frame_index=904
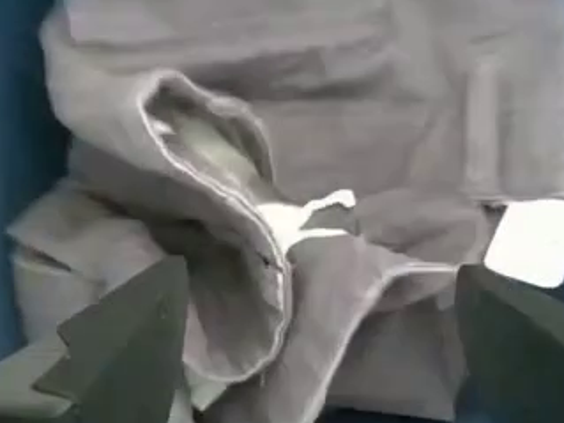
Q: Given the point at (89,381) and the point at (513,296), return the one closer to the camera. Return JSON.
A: {"result": "point at (89,381)"}
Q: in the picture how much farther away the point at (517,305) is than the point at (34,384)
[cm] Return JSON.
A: {"result_cm": 2.7}
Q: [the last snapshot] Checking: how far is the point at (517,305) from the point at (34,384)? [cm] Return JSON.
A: {"result_cm": 6.7}
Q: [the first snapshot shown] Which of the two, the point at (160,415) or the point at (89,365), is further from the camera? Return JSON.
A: {"result": "point at (160,415)"}
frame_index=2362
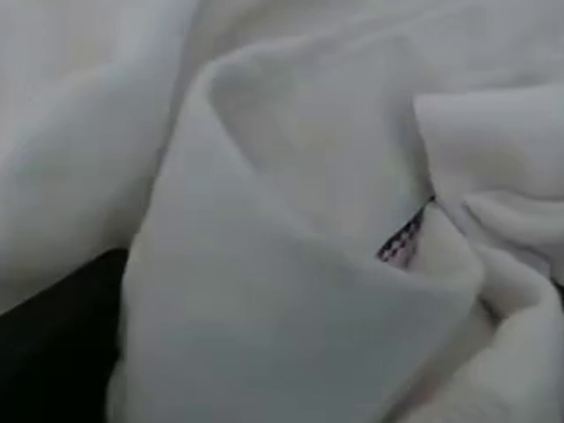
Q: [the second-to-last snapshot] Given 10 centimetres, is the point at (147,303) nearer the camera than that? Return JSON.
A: {"result": true}
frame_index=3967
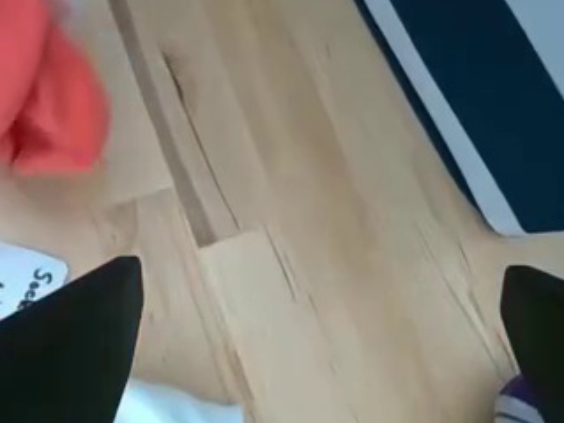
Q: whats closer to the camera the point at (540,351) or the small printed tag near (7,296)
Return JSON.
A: {"result": "point at (540,351)"}
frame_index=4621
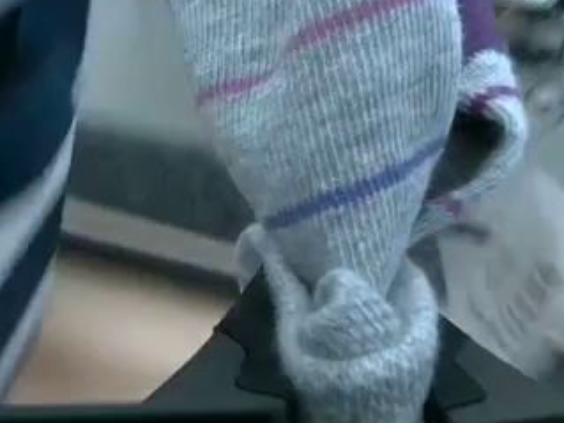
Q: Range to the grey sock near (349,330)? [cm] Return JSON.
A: {"result_cm": 6.6}
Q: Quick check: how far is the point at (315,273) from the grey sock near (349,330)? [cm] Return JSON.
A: {"result_cm": 1.1}
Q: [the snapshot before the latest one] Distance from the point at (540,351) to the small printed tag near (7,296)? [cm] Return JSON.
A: {"result_cm": 20.5}
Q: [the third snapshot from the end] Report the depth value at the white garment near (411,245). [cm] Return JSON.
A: {"result_cm": 9.1}
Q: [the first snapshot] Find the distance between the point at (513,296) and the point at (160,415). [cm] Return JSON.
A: {"result_cm": 5.8}
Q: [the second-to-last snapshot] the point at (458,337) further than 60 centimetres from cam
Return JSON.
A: {"result": false}
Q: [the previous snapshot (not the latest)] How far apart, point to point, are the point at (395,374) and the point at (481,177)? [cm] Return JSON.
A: {"result_cm": 10.8}
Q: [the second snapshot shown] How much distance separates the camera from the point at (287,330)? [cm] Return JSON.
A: {"result_cm": 7.8}
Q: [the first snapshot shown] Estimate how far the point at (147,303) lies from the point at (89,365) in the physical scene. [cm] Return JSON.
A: {"result_cm": 1.9}
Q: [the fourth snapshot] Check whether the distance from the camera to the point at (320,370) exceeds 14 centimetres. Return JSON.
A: {"result": false}
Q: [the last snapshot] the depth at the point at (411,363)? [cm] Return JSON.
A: {"result_cm": 6.6}
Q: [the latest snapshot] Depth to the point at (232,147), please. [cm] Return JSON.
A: {"result_cm": 7.8}
